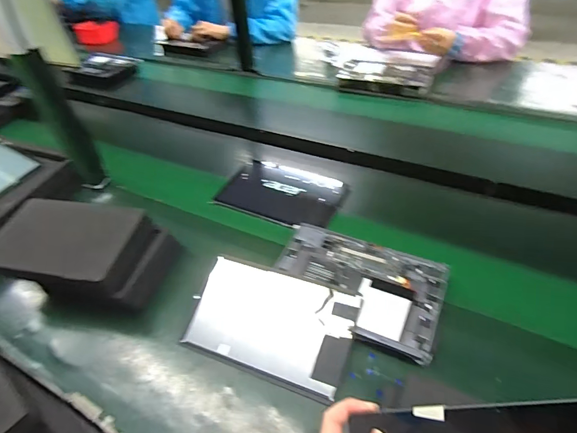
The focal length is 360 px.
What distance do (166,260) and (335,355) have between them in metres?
0.320

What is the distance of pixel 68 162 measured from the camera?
2.556 ft

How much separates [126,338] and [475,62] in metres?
1.296

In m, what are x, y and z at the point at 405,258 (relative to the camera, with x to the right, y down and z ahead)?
(0.190, 0.072, 0.594)

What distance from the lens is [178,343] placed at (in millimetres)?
543

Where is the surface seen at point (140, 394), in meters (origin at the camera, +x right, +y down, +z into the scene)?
(-0.215, 0.258, 0.484)

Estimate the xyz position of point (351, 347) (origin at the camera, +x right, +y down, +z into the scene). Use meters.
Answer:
(0.088, 0.187, 0.497)

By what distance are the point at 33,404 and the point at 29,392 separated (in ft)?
0.065

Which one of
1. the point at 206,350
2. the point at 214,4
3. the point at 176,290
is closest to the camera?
the point at 206,350

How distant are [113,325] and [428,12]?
1.399 m

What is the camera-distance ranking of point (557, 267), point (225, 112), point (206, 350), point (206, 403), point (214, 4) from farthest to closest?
point (214, 4) → point (225, 112) → point (557, 267) → point (206, 350) → point (206, 403)

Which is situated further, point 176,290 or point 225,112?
point 225,112

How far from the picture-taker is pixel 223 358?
1.689ft

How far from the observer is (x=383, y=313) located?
529mm

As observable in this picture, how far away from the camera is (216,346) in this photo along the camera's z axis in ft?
1.727

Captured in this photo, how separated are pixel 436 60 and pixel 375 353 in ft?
3.628

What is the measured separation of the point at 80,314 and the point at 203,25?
1.232 m

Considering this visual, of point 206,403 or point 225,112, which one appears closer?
point 206,403

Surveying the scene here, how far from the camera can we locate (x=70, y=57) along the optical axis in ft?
3.493

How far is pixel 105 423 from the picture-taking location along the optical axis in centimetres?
46.1

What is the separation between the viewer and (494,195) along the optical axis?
2.541ft

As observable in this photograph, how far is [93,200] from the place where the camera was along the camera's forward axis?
2.617 feet
